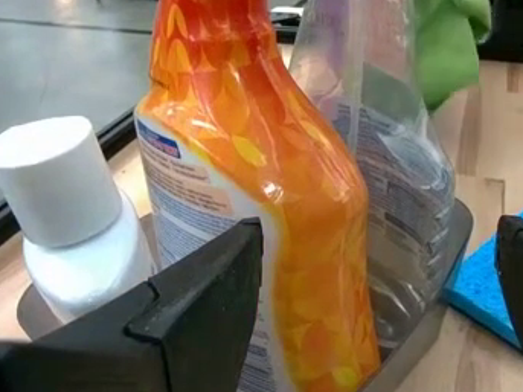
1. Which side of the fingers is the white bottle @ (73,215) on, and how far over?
8.1 cm to the left
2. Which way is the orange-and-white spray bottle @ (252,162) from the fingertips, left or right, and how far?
4.2 cm to the left
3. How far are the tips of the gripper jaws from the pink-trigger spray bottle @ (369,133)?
About 11.7 cm
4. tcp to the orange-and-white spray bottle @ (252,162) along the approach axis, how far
About 7.4 cm
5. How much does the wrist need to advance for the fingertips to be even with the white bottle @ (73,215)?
About 2.2 cm
